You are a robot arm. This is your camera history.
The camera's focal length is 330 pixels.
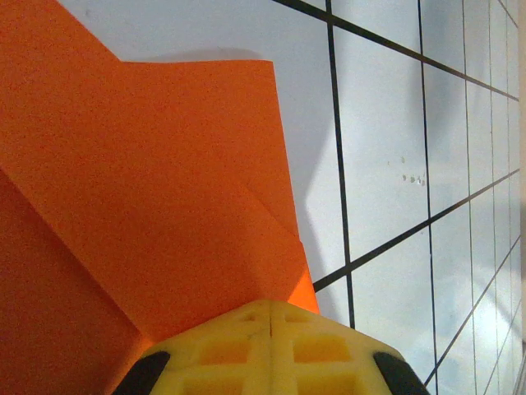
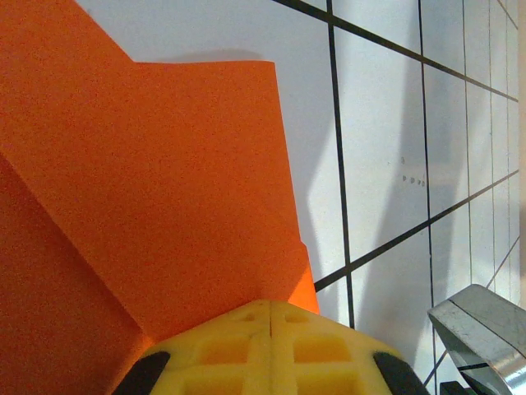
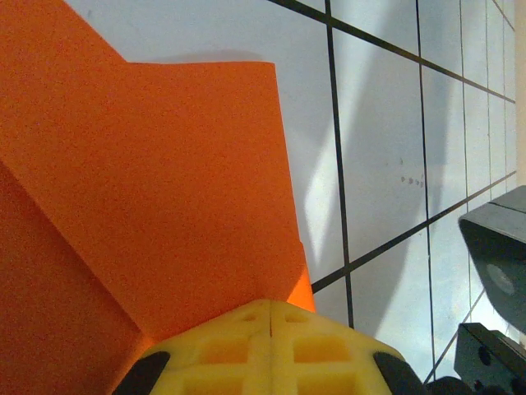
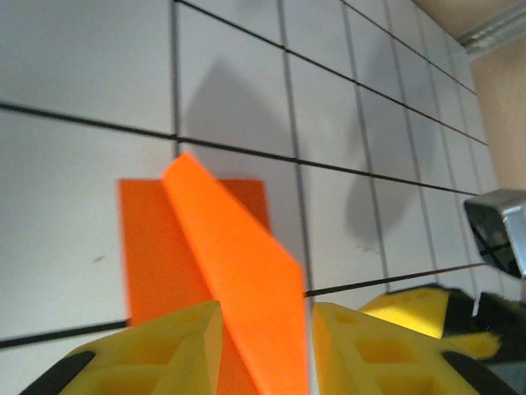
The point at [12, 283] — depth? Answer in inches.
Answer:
Along the camera's viewing axis, the point at [12, 283] is 5.2 inches out.
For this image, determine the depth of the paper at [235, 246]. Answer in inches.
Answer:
The estimated depth of the paper at [235, 246] from the camera is 7.0 inches.
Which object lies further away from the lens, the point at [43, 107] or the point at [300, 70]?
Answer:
In this photo, of the point at [43, 107] and the point at [300, 70], the more distant one is the point at [300, 70].
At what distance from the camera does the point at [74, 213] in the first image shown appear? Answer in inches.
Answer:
The point at [74, 213] in the first image shown sits 2.4 inches from the camera.
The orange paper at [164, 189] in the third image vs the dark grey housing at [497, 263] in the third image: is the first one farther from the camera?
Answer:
nope
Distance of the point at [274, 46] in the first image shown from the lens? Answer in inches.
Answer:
The point at [274, 46] in the first image shown sits 4.1 inches from the camera.
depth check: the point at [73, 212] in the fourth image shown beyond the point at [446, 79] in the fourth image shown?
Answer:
nope
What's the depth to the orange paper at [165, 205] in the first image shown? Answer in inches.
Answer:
From where the picture was taken, the orange paper at [165, 205] in the first image shown is about 2.9 inches away.
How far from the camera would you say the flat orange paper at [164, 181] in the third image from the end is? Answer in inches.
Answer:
The camera sees the flat orange paper at [164, 181] in the third image from the end at a depth of 2.9 inches.
